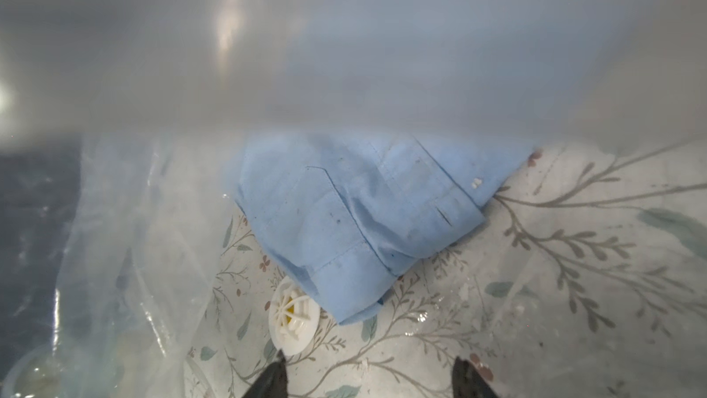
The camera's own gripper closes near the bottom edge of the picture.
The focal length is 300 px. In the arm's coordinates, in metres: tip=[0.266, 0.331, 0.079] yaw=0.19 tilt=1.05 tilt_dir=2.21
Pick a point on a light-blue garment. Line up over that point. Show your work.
Light-blue garment: pixel (354, 205)
Where the gripper would land: (455, 370)
Offset right in the picture ≈ -0.039 m
Offset up in the picture ≈ 0.081 m
Picture right, in the arm's axes = (cos(yaw), sin(yaw)) = (cos(0.19), sin(0.19)) = (0.982, 0.189)
Picture up, in the arm's axes = (-sin(yaw), cos(yaw)) = (-0.189, 0.982)
Move = offset right * picture right + offset up * picture up = -0.039 * (0.982, 0.189) + 0.081 * (-0.189, 0.982) = (-0.054, 0.072) m
Target = tip + move = (0.266, 0.331) + (-0.054, 0.072) = (0.212, 0.403) m
Length of the move = sqrt((-0.054)^2 + 0.072^2) = 0.090 m
Lined up before moving (within 0.02 m)? 0.090 >= 0.02, so no
